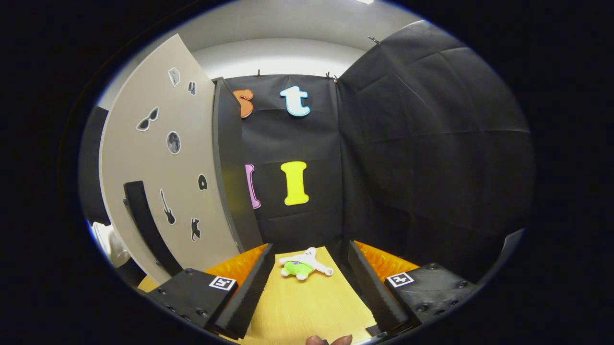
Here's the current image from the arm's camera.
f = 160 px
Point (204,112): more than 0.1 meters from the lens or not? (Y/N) Y
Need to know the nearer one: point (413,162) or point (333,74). point (413,162)
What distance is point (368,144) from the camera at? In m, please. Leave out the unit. 0.761
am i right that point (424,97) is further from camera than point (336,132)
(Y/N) N
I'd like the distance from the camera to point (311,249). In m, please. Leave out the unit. 0.718
